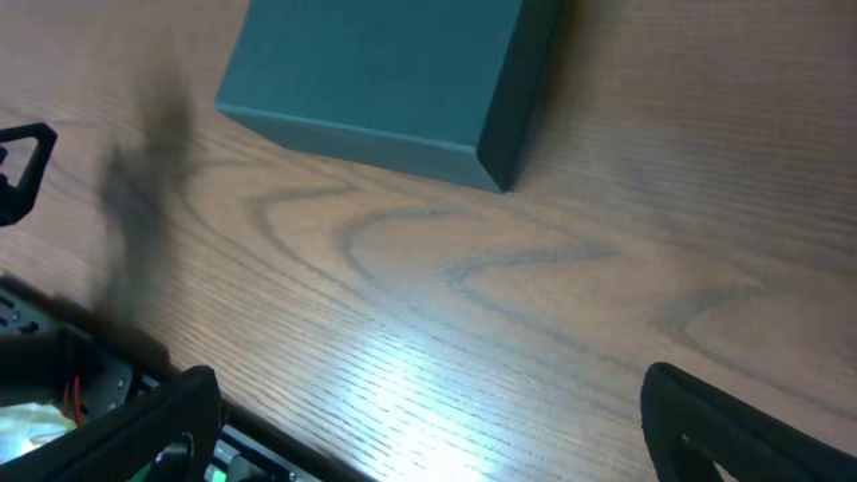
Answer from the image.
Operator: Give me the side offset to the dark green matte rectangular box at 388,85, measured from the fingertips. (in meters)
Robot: 0.022 meters to the left.
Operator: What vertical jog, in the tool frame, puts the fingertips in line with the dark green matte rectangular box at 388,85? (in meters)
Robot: Move the gripper 0.048 meters up.
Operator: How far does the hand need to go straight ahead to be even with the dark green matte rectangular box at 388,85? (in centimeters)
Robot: 19.1 centimeters along the approach axis.
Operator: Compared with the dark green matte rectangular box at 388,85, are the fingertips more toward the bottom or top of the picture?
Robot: The fingertips are nearer the bottom of the picture than the dark green matte rectangular box at 388,85.
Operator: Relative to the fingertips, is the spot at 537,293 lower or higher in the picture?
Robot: In the picture, the spot at 537,293 appears higher than the fingertips.
